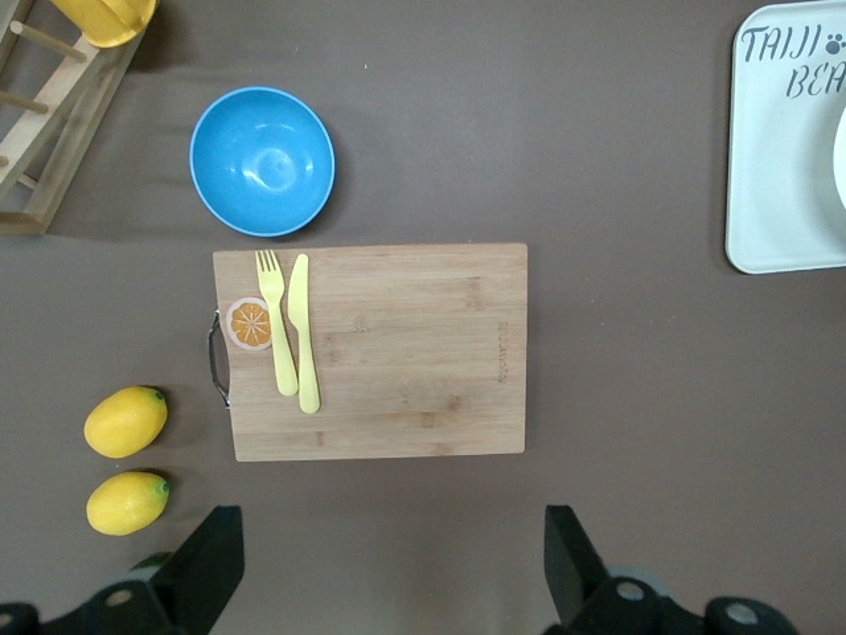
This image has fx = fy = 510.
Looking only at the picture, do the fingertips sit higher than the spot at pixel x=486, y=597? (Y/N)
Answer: Y.
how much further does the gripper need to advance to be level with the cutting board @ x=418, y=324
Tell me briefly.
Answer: Still 39.1 cm.
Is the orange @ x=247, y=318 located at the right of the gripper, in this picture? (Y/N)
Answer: N.
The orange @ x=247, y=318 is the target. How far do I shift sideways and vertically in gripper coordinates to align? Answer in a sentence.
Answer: Move the gripper 18.0 cm left and 3.4 cm up.
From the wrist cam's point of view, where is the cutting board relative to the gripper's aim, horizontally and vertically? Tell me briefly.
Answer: About 0.0 cm right and 2.6 cm up.
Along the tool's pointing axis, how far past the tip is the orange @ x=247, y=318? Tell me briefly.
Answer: Around 38.1 cm forward.
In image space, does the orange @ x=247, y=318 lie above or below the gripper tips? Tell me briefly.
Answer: The orange @ x=247, y=318 appears above the gripper tips in the camera image.
